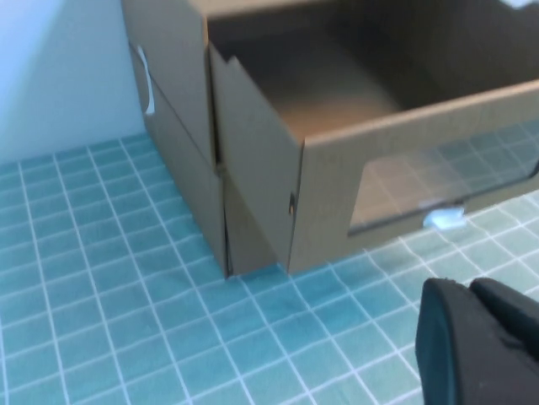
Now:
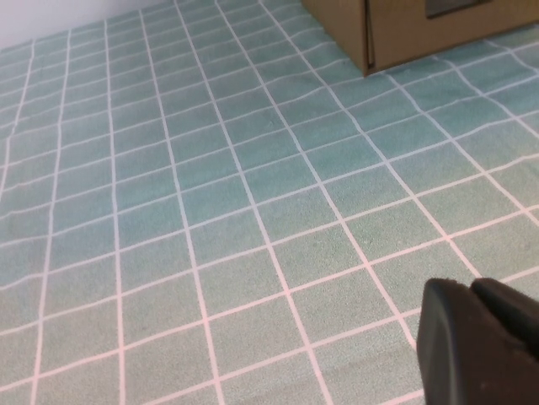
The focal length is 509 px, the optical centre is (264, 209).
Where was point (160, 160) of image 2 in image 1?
[49, 365]
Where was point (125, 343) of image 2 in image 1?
out of view
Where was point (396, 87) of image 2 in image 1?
[249, 296]
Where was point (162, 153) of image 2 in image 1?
[51, 356]
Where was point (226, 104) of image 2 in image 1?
[108, 298]
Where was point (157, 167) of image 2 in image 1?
[47, 374]
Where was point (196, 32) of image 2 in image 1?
[77, 203]
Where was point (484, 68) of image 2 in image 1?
[312, 282]
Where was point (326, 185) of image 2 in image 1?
[194, 401]
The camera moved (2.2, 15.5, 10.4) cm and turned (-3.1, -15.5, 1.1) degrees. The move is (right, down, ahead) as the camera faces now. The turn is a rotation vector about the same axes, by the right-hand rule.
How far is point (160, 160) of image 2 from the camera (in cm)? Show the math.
Same point in image 1: (49, 365)
Lens distortion: small
Without the rotation = (49, 365) rotated by (3.1, 15.5, -1.1) degrees = (202, 328)
Shift in y = 328 - 160 = 168 px
Pixels from centre = 328 - 209 = 119 px
Depth = (focal length × move down - pixels from centre × move ahead) / shift = (509 × 15.5 - 119 × 10.4) / 168 = (7889.5 - 1237.6) / 168 = 6651.9 / 168 = 39.6 cm
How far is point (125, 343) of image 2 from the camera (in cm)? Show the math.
Same point in image 1: out of view, so can't triangulate
Depth ≈ 27.7 cm
